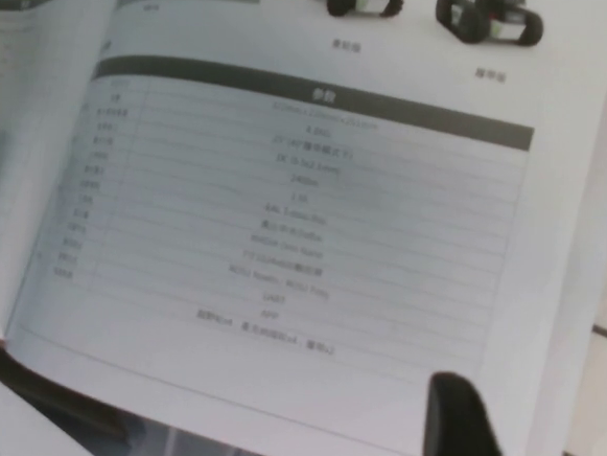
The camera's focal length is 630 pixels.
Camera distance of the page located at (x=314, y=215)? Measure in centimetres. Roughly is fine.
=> ~22 centimetres.
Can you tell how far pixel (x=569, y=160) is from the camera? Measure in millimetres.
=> ~212 millimetres.
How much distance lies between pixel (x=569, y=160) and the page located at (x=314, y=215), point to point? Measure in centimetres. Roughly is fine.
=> ~9 centimetres.
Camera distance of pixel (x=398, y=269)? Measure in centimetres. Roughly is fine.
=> ~21 centimetres.
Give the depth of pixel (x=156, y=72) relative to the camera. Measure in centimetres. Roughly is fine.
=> ~24 centimetres.
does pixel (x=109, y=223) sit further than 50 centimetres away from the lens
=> No.
